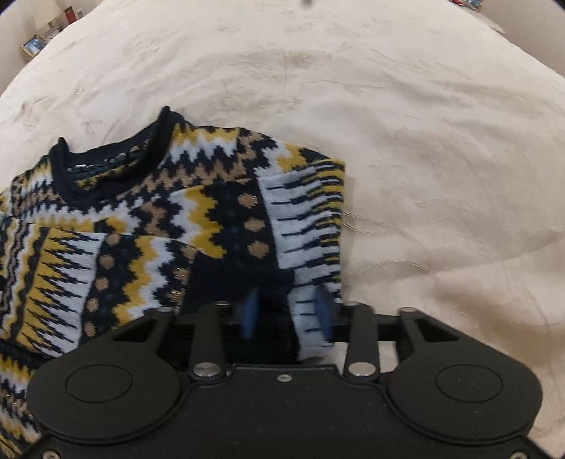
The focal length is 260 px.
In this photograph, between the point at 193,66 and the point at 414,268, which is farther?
the point at 193,66

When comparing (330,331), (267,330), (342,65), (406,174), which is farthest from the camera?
(342,65)

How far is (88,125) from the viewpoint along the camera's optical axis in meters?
0.22

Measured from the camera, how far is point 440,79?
219 millimetres

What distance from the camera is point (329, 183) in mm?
168

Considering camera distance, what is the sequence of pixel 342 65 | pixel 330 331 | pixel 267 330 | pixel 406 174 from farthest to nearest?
1. pixel 342 65
2. pixel 406 174
3. pixel 267 330
4. pixel 330 331

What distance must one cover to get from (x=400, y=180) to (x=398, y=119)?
67 millimetres

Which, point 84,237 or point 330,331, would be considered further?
point 84,237

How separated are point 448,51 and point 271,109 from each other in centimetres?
30.8

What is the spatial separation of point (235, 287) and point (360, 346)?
94 millimetres

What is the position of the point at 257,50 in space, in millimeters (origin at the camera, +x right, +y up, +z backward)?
(-33, 218, -249)

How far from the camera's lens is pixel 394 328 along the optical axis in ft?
0.27

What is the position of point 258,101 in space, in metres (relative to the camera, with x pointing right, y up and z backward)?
(-0.024, 0.119, -0.208)

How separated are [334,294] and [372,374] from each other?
89 millimetres

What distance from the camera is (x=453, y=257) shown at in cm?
14.7

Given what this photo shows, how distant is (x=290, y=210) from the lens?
0.17 meters

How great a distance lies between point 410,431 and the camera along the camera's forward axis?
36mm

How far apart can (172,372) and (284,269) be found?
0.338 ft

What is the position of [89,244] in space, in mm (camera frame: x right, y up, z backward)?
(-151, -6, -160)

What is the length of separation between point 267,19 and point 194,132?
0.26 metres

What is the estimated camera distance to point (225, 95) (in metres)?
0.21

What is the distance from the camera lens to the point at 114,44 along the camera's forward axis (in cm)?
30.0

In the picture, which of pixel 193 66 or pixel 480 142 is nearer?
pixel 480 142
